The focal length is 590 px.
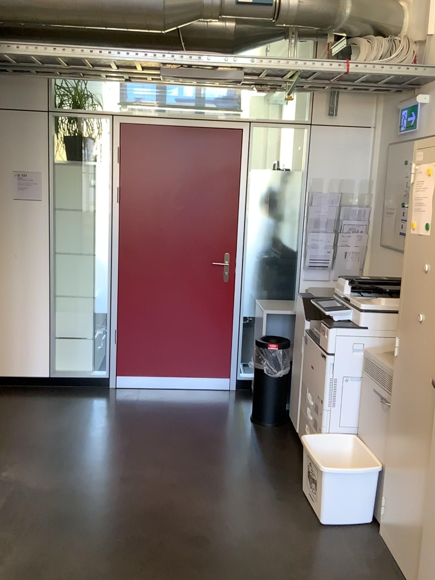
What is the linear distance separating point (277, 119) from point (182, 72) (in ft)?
4.06

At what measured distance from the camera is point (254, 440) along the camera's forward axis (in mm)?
3951

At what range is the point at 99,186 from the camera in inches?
183

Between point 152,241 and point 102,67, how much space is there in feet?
4.80

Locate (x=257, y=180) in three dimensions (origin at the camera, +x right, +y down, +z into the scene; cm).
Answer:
(32, -87, 470)

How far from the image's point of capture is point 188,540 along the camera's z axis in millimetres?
2788

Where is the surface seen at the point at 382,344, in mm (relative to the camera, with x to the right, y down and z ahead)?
(850, 279, 3069)

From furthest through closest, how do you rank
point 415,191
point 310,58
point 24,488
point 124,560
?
point 310,58 > point 24,488 > point 124,560 > point 415,191

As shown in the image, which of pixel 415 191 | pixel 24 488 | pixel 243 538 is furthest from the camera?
pixel 24 488

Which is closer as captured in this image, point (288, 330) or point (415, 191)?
point (415, 191)

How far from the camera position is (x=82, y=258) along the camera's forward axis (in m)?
4.79

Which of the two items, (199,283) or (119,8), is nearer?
(119,8)

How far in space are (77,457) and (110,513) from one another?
0.67m

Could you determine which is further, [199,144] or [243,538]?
[199,144]

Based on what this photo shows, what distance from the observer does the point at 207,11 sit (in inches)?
131

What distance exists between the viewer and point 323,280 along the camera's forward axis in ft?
15.1

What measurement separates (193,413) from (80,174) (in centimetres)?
204

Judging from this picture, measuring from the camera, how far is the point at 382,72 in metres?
3.49

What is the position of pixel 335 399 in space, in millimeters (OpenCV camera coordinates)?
(677, 630, 3427)

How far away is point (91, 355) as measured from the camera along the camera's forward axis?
4.87 m

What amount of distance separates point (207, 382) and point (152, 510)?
6.37 feet

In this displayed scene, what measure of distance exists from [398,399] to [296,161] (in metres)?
2.45

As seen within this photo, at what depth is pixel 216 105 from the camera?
176 inches
